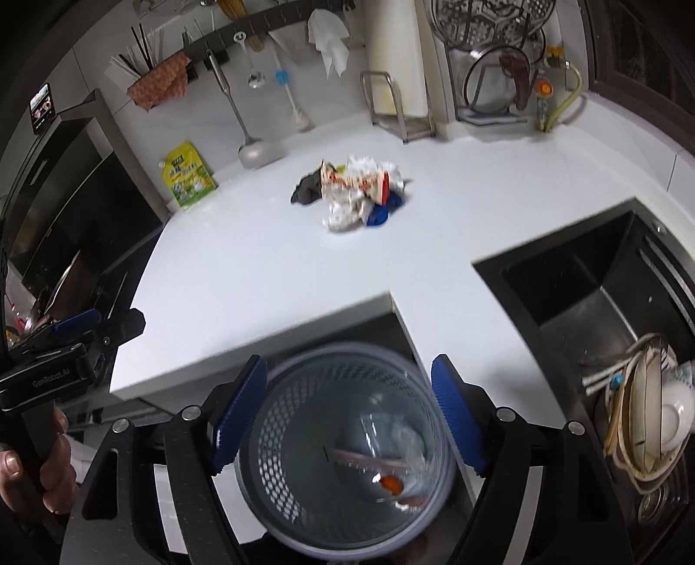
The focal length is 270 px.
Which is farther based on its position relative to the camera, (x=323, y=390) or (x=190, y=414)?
(x=323, y=390)

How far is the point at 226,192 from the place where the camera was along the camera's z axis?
60.8cm

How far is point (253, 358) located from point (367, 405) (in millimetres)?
403

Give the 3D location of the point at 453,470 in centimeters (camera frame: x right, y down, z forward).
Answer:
(10.2, 17.0, 20.4)

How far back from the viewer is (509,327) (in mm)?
214

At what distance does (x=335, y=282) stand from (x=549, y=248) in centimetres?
26.6

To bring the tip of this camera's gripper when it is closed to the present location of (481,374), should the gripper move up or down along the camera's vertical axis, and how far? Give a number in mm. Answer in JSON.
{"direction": "down", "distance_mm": 29}

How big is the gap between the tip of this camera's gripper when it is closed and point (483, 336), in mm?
149

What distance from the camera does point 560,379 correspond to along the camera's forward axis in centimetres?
16.9

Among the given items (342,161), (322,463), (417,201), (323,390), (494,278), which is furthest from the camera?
(342,161)

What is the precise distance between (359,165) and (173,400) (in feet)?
1.742

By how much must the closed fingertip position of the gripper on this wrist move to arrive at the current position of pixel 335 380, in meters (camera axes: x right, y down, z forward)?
(-0.021, 0.089, 0.256)

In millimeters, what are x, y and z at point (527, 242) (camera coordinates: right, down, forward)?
(216, -65, 265)

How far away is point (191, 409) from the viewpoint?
0.239 feet

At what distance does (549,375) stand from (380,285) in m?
0.195

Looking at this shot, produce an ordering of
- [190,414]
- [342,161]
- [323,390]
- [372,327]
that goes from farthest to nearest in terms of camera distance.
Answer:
[342,161] → [323,390] → [372,327] → [190,414]

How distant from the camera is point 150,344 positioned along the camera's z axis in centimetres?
33.5

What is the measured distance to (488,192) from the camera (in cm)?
33.8

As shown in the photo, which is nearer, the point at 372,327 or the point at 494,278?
the point at 494,278

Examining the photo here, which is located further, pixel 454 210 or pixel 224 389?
pixel 454 210

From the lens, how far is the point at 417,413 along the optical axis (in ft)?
1.175

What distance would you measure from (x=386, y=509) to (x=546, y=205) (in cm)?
53.5

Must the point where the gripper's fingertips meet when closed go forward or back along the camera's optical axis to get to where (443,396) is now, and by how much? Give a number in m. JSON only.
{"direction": "back", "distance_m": 0.030}

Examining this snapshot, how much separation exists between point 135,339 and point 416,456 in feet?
1.756

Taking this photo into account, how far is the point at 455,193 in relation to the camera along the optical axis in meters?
0.353

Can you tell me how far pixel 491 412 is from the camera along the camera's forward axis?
0.074m

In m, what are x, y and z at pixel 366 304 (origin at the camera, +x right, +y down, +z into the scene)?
(0.019, 0.009, 0.285)
